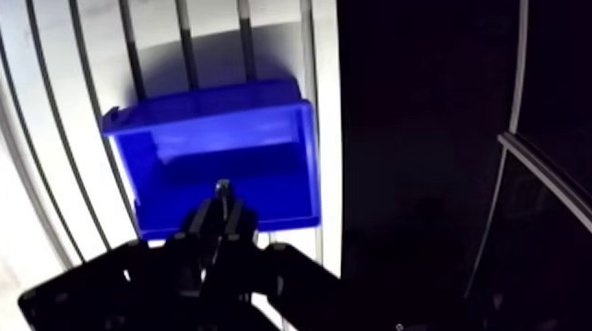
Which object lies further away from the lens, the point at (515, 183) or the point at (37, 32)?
point at (515, 183)
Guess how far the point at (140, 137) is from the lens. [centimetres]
29.0
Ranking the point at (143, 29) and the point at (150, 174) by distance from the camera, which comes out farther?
point at (150, 174)
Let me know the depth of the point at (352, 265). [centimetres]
166.7
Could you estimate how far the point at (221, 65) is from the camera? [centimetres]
28.2
